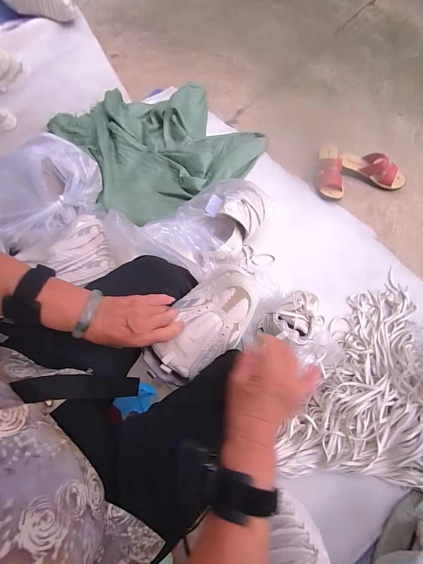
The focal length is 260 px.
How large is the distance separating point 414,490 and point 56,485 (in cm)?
82.1

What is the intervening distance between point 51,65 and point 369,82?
4.542 ft

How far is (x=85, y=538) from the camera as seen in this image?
0.563 ft

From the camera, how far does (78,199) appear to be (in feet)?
2.832

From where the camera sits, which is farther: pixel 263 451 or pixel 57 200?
pixel 57 200

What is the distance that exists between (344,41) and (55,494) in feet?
5.762

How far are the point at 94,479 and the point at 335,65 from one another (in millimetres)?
1580

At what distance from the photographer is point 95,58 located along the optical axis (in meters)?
1.314

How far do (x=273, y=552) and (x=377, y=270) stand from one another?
0.764 meters

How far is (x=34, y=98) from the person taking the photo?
1268 millimetres

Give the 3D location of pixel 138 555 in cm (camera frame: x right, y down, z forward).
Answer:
(-7.9, 29.9, 25.0)

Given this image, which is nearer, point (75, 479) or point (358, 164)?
point (75, 479)

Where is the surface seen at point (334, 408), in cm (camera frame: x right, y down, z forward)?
(31.5, 32.7, 61.0)

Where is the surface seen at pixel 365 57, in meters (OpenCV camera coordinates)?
(0.658, -0.934, 1.190)

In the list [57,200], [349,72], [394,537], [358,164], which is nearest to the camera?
[394,537]

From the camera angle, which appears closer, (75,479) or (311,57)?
(75,479)

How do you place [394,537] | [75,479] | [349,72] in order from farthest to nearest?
1. [349,72]
2. [394,537]
3. [75,479]

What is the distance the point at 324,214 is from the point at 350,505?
85.2 cm

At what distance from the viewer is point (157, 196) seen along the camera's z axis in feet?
3.201

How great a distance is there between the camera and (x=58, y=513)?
166mm

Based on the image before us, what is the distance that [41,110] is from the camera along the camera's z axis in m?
1.258

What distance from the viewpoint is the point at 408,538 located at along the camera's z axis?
20.53 inches

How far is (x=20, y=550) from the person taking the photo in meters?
0.140
